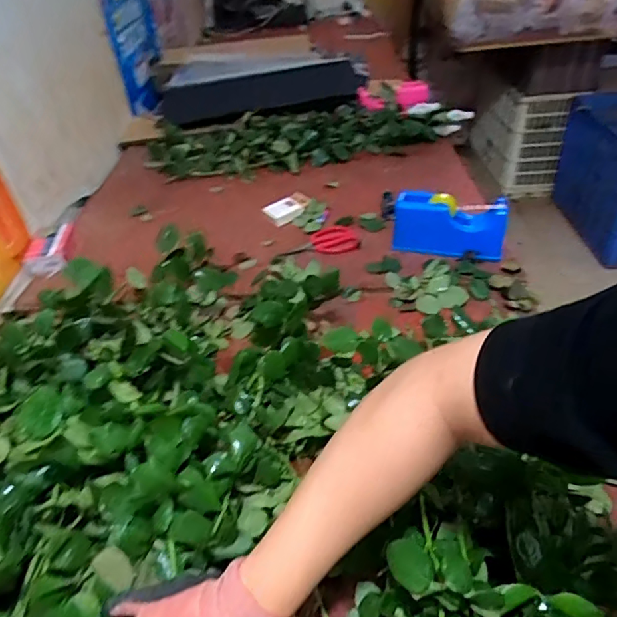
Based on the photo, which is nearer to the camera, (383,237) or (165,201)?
(383,237)

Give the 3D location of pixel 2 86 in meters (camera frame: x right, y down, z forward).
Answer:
(-0.629, -0.456, 1.064)

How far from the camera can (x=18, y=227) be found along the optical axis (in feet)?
3.480

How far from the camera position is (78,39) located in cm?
143.5

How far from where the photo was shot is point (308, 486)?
398mm

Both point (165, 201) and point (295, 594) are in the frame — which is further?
point (165, 201)

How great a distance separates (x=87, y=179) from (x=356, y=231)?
0.773 meters

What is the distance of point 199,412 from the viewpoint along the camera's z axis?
1.864 ft

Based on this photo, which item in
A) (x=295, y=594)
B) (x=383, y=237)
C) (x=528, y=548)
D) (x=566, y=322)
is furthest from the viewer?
(x=383, y=237)

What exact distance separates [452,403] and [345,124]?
1.290m

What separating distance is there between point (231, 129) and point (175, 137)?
7.03 inches

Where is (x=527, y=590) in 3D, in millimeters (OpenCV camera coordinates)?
(176, 226, 415)

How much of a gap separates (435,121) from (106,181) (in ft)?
3.245

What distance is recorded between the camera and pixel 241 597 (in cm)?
39.2

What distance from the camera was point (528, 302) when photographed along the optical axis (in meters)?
0.865

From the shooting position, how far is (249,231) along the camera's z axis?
1145 mm

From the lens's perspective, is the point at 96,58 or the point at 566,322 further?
the point at 96,58

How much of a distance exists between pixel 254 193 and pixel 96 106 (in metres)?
0.608

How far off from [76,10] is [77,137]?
14.52 inches

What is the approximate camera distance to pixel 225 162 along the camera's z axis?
1.511 metres

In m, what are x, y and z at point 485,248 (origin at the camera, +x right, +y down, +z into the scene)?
(0.334, -0.113, 0.975)

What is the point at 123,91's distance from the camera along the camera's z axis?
1.792m

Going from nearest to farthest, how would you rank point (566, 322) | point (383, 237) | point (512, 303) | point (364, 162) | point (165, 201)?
point (566, 322) < point (512, 303) < point (383, 237) < point (165, 201) < point (364, 162)
